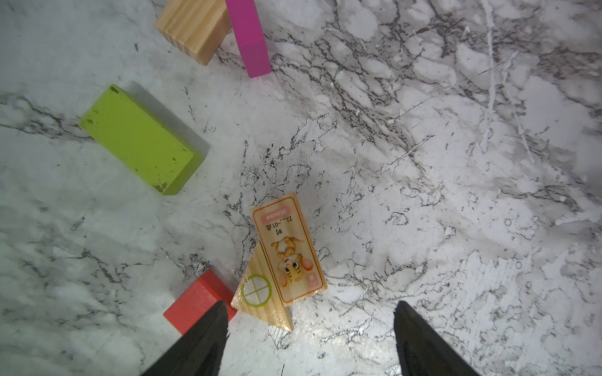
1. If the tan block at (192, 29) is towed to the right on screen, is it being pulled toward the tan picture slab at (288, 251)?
Yes.
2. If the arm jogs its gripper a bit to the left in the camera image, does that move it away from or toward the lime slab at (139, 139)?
Toward.
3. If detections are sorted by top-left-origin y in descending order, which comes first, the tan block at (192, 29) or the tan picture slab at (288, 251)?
The tan picture slab.
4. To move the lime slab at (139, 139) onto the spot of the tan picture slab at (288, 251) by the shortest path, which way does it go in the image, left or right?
Right.
